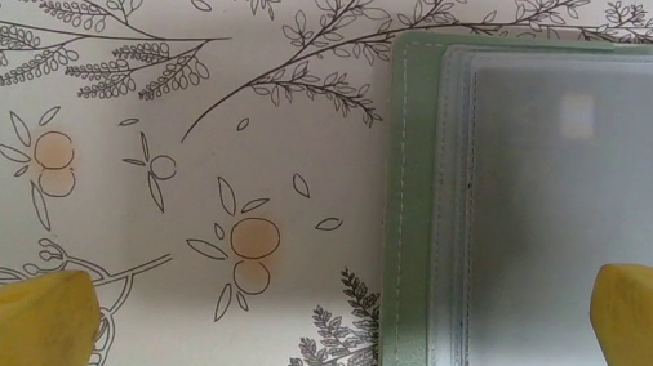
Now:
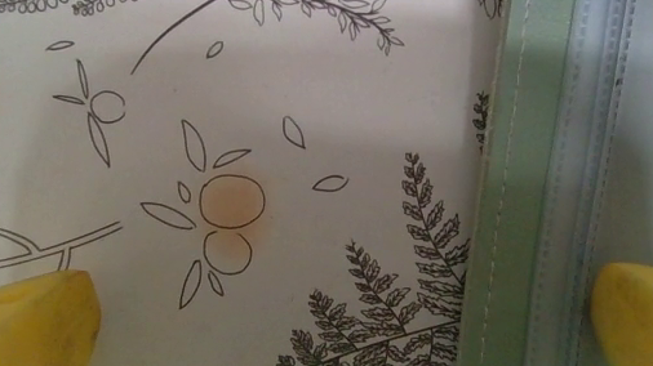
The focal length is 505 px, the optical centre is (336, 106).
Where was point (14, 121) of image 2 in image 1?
[93, 178]
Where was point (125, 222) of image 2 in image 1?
[174, 254]
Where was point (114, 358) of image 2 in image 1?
[164, 360]
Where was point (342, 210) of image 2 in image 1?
[338, 244]
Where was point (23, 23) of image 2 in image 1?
[102, 106]
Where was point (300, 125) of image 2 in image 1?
[305, 180]
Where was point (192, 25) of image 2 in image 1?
[226, 106]
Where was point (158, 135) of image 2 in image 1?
[200, 188]
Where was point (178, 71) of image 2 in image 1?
[216, 140]
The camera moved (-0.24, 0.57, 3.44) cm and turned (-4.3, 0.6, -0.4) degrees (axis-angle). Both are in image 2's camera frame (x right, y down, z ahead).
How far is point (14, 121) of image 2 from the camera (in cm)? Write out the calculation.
Same point in image 1: (93, 178)
Lens distortion: small
With the camera's turn undone = (93, 178) rotated by (4.3, -0.6, 0.4) degrees = (88, 138)
Shift in x = 88 - 14 = 74 px
Pixels from centre = 88 - 336 = -248 px
Depth = (focal length * move right - pixels from centre * move ahead) / shift = (505 * (-0.24) - (-248) * 3.44) / 74 = (-121.2 - (-853.12)) / 74 = 731.92 / 74 = 9.9 cm
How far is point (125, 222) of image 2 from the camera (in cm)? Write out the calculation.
Same point in image 1: (174, 254)
Lens distortion: small
With the camera's turn undone = (174, 254) rotated by (4.3, -0.6, 0.4) degrees = (170, 213)
Shift in x = 170 - 125 = 45 px
Pixels from centre = 170 - 336 = -166 px
Depth = (focal length * move right - pixels from centre * move ahead) / shift = (505 * (-0.24) - (-166) * 3.44) / 45 = (-121.2 - (-571.04)) / 45 = 449.84 / 45 = 10.0 cm
